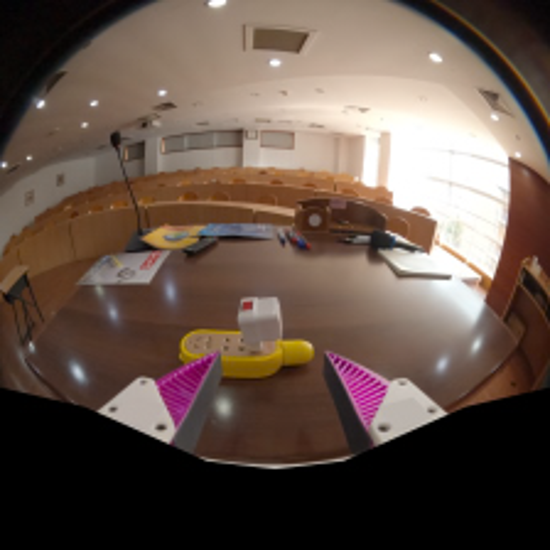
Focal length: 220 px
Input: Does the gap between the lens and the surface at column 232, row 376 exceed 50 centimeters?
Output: no
